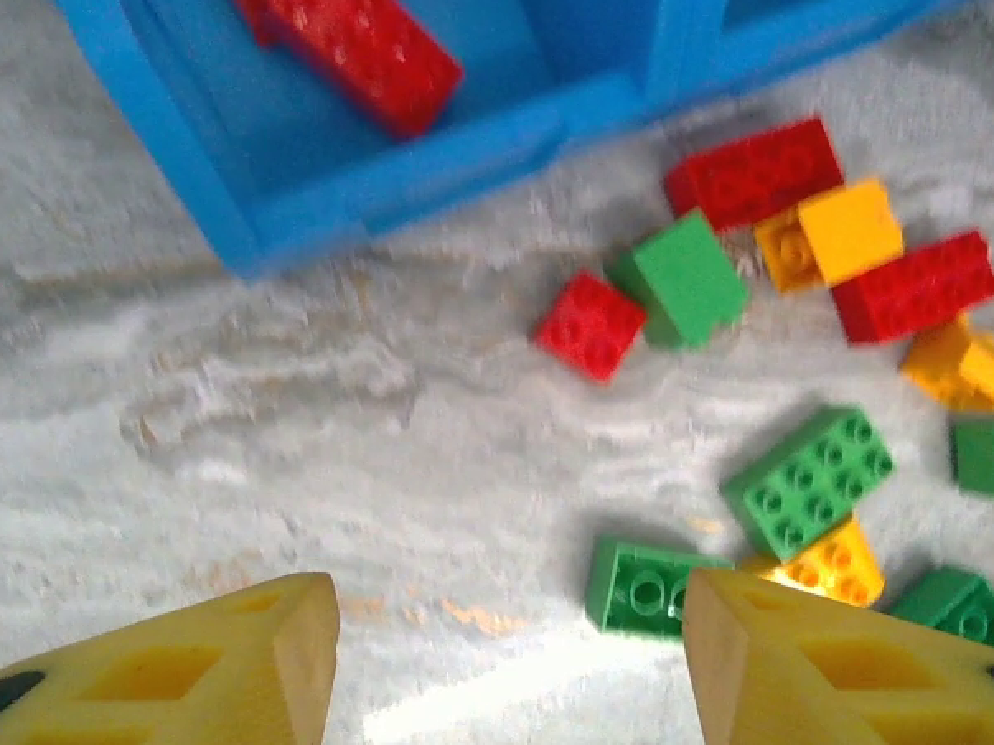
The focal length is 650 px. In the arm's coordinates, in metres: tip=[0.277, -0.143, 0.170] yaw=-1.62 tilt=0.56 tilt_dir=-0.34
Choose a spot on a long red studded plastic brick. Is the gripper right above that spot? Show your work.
Long red studded plastic brick: at (338, 17)
Where the gripper would land: (436, 492)
Error right in the picture ≈ -0.037 m
Error up in the picture ≈ 0.158 m
Picture right, in the arm's axes = (cos(yaw), sin(yaw)) = (cos(-1.62), sin(-1.62)) = (-0.049, -0.999)
Picture up, in the arm's axes = (-sin(yaw), cos(yaw)) = (0.999, -0.049)
Move = error right × picture right + error up × picture up = -0.037 × (-0.049, -0.999) + 0.158 × (0.999, -0.049) = (0.160, 0.029) m
New position = tip + move = (0.277, -0.143) + (0.160, 0.029) = (0.437, -0.114) m
Distance to move = √(0.160² + 0.029²) = 0.163 m
Lined up (within 0.02 m)? 0.163 ≥ 0.02, so no
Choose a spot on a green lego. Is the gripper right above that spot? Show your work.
Green lego: at (635, 592)
Where the gripper would land: (436, 492)
Error right in the picture ≈ 0.074 m
Error up in the picture ≈ -0.037 m
Picture right, in the arm's axes = (cos(yaw), sin(yaw)) = (cos(-1.62), sin(-1.62)) = (-0.049, -0.999)
Picture up, in the arm's axes = (-sin(yaw), cos(yaw)) = (0.999, -0.049)
Move = error right × picture right + error up × picture up = 0.074 × (-0.049, -0.999) + (-0.037) × (0.999, -0.049) = (-0.041, -0.072) m
New position = tip + move = (0.277, -0.143) + (-0.041, -0.072) = (0.236, -0.215) m
Distance to move = √((-0.041)² + (-0.072)²) = 0.083 m
Lined up (within 0.02 m)? 0.083 ≥ 0.02, so no
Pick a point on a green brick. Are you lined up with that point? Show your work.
Green brick: at (679, 272)
Where the gripper would land: (436, 492)
Error right in the picture ≈ 0.085 m
Error up in the picture ≈ 0.080 m
Picture right, in the arm's axes = (cos(yaw), sin(yaw)) = (cos(-1.62), sin(-1.62)) = (-0.049, -0.999)
Picture up, in the arm's axes = (-sin(yaw), cos(yaw)) = (0.999, -0.049)
Move = error right × picture right + error up × picture up = 0.085 × (-0.049, -0.999) + 0.080 × (0.999, -0.049) = (0.076, -0.089) m
New position = tip + move = (0.277, -0.143) + (0.076, -0.089) = (0.353, -0.232) m
Distance to move = √(0.076² + (-0.089)²) = 0.117 m
Lined up (within 0.02 m)? 0.117 ≥ 0.02, so no
